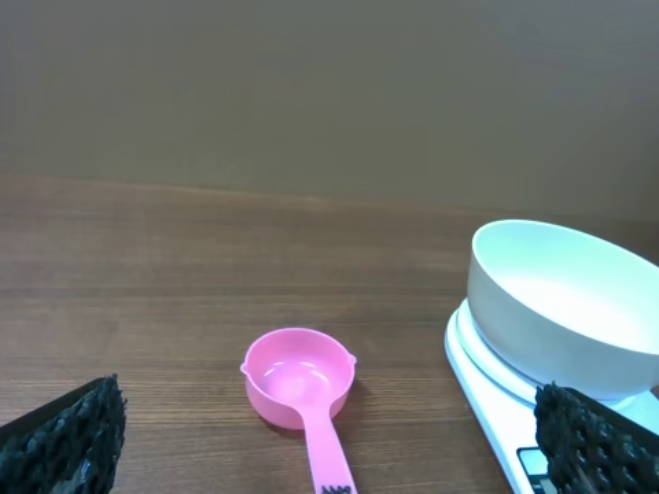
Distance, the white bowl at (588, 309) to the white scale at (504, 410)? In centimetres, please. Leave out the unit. 14.8
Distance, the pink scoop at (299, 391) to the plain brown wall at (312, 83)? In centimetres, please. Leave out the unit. 38.5
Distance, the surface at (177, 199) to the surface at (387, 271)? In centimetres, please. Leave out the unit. 27.6
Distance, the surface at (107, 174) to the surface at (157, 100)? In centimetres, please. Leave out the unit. 11.9
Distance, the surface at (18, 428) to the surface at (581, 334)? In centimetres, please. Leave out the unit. 26.9
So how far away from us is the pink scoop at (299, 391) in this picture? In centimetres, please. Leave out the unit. 31.6
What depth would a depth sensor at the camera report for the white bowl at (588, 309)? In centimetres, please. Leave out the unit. 38.3
